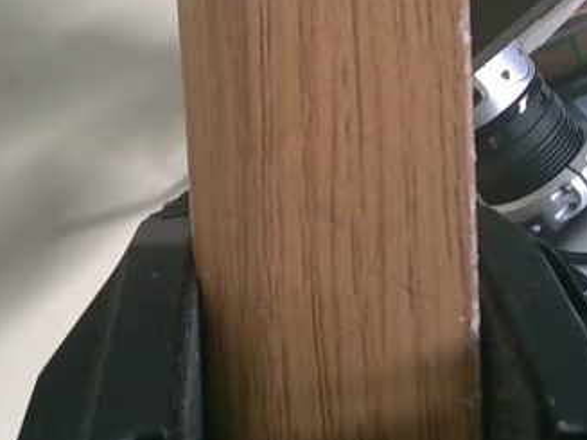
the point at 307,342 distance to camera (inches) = 2.7
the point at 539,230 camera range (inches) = 12.6
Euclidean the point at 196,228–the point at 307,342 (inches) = 0.7
